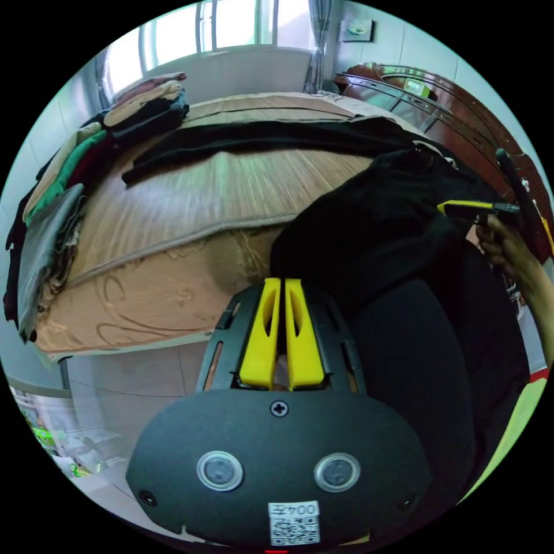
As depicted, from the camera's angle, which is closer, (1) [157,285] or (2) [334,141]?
(1) [157,285]

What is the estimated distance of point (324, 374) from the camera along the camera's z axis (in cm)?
6.3

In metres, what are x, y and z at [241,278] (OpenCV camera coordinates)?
(-0.044, -0.005, 0.186)

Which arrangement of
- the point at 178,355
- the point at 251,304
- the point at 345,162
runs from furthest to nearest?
the point at 178,355 > the point at 345,162 > the point at 251,304

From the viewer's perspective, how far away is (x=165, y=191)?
0.192 metres

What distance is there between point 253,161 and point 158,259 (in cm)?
21.2

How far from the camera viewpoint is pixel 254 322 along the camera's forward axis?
85 mm

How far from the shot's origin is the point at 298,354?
0.230ft

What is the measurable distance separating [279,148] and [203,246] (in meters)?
0.250

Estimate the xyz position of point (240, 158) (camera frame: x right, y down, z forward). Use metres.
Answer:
(-0.067, -0.213, 0.228)

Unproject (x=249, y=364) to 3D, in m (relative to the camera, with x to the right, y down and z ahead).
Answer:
(-0.013, 0.036, 0.065)

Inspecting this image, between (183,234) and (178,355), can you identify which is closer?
(183,234)

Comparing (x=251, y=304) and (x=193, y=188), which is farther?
(x=193, y=188)

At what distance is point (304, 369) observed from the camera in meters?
0.064

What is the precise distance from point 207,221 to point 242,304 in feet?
0.407

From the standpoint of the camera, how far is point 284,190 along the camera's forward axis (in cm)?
19.4

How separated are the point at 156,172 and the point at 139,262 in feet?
0.727

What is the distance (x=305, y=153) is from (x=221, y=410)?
36.4cm

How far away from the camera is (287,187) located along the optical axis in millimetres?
197

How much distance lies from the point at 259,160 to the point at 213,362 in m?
0.288

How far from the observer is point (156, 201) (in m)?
0.183

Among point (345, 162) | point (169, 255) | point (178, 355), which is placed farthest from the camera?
point (178, 355)

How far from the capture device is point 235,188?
0.628 ft
